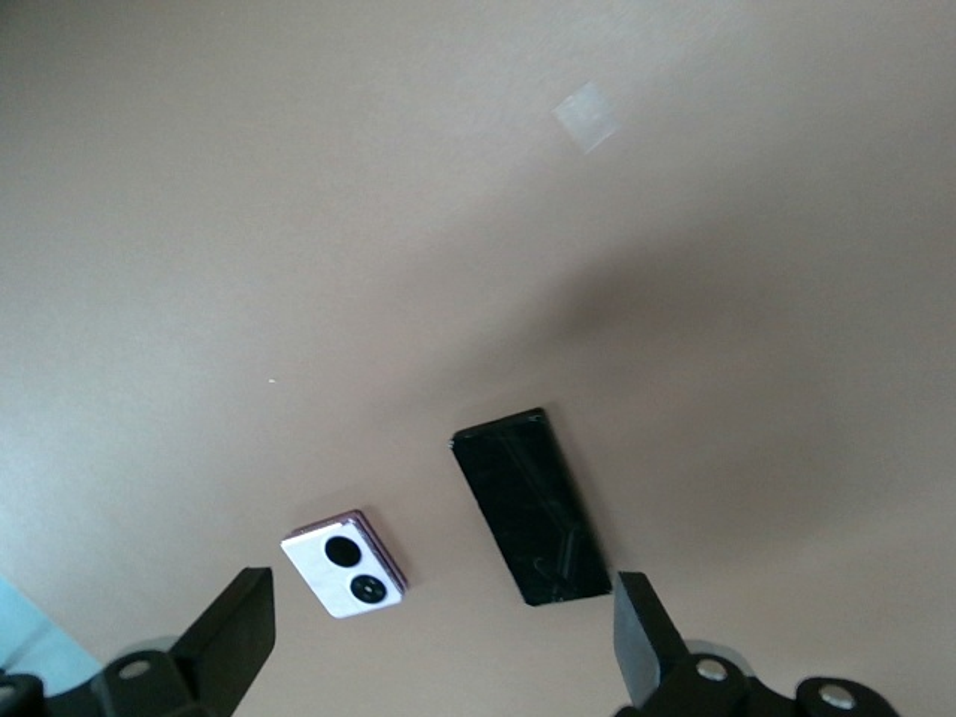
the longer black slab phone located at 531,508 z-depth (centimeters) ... 41.2
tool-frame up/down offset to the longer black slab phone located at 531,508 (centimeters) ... 6.2 down
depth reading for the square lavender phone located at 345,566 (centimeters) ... 46.2
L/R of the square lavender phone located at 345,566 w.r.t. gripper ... left
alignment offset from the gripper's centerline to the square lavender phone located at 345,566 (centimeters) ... 10.0 left, then 12.5 down
